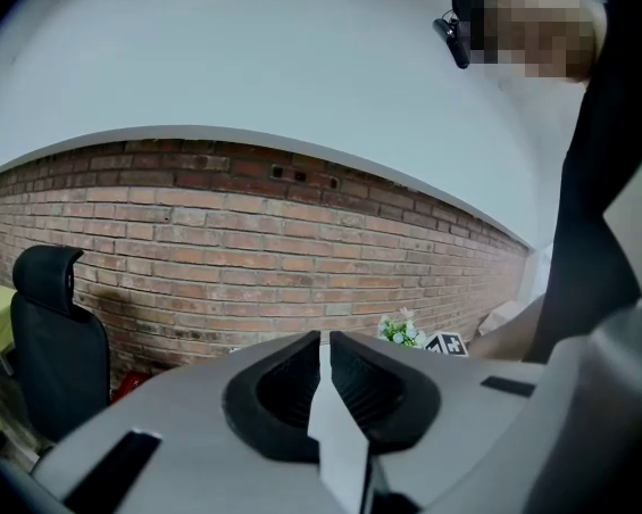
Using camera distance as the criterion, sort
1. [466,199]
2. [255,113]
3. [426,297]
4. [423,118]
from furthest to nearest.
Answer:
1. [426,297]
2. [466,199]
3. [423,118]
4. [255,113]

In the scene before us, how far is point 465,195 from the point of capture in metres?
0.614

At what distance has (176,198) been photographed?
1.385ft

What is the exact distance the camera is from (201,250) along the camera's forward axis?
18.86 inches

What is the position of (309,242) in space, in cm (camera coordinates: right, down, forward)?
(-3.9, -4.9, 58.3)

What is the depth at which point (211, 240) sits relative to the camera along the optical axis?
0.484 m

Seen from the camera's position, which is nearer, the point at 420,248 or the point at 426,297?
the point at 420,248

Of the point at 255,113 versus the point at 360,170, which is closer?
the point at 255,113

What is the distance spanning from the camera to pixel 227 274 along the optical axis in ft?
1.700

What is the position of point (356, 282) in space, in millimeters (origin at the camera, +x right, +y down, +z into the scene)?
(140, 102, 671)

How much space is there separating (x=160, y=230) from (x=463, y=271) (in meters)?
1.523

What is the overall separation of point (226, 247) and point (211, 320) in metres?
0.269

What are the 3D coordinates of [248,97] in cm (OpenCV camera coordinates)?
(-18.1, -39.8, 30.8)

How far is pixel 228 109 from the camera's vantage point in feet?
0.993

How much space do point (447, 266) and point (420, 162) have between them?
639mm

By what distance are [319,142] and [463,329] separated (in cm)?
159.1

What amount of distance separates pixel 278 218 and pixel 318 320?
0.409 meters

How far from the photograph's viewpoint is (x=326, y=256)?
0.612 m

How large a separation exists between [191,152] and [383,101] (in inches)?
25.09

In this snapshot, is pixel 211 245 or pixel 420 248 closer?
pixel 211 245

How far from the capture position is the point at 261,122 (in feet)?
1.102

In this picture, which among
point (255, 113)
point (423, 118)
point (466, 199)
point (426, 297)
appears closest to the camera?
point (255, 113)

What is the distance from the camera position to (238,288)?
1.761ft
